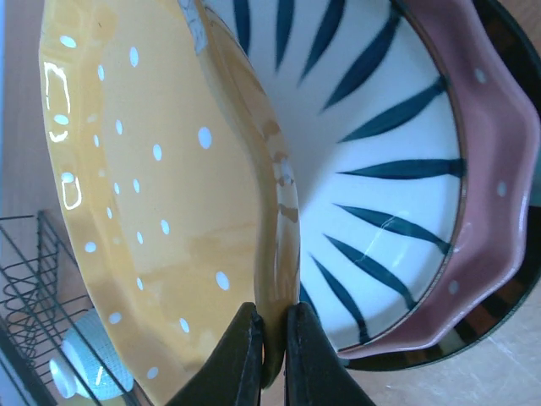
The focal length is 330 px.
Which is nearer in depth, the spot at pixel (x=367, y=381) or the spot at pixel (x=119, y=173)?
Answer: The spot at pixel (x=119, y=173).
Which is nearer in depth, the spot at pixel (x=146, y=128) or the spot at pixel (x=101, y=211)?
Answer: The spot at pixel (x=146, y=128).
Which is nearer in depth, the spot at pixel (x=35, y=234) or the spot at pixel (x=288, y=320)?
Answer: The spot at pixel (x=288, y=320).
